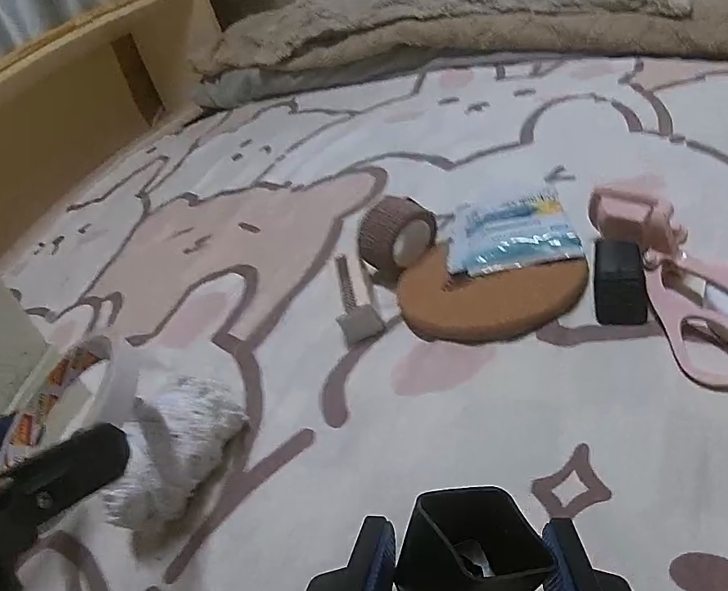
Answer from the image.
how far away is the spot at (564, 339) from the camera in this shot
Roughly 20.2 centimeters.
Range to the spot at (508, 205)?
Roughly 28.6 centimeters.
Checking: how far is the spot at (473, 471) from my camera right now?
Roughly 16.6 centimeters.
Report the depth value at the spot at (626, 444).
Roughly 15.0 centimeters.
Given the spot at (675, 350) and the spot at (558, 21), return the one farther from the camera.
The spot at (558, 21).
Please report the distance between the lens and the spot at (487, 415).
Roughly 18.4 centimeters.
